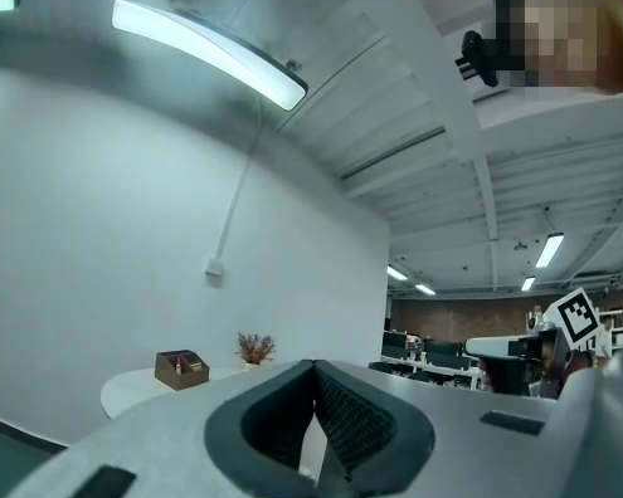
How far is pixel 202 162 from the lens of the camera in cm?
111.7

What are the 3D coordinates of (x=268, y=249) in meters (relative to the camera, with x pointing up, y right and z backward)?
(-0.002, -0.304, -1.327)

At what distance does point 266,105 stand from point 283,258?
1267mm

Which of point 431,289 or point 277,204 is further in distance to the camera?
point 431,289

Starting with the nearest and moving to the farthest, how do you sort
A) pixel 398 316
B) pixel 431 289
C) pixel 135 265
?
pixel 135 265 < pixel 431 289 < pixel 398 316

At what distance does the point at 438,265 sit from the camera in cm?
388.8

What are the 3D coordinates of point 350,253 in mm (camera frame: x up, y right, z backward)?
(-43, 401, -1926)

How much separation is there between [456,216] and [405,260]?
6.233ft

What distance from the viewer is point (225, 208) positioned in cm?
118.0

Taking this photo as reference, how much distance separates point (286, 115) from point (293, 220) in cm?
90.9

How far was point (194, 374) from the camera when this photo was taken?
64.4 centimetres

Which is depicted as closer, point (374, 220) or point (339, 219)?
point (339, 219)

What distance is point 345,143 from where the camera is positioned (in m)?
1.640

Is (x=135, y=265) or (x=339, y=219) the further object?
(x=339, y=219)

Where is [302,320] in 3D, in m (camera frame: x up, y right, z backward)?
(-0.547, -0.068, -1.390)

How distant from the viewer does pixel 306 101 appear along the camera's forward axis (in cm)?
128.7

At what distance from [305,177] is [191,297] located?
52.94 inches

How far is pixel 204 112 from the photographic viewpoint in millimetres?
1170

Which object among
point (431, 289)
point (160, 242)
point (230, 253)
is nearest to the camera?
point (160, 242)

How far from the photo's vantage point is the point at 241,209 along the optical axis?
4.086ft

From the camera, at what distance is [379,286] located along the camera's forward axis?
7.192 feet

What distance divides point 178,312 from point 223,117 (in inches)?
56.56

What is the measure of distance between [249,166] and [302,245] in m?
0.740
